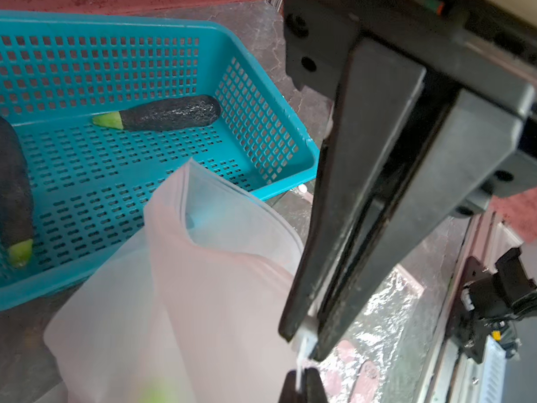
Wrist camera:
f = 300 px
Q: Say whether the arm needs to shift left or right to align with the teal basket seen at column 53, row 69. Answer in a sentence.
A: With the gripper as reference, the teal basket seen at column 53, row 69 sits to the left.
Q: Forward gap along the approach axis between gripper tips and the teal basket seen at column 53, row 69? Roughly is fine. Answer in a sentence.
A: The axial distance from the jaws to the teal basket seen at column 53, row 69 is 0.30 metres.
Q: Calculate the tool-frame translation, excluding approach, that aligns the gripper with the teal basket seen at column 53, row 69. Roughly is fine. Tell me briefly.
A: You'd move 0.27 metres left and 0.07 metres up.
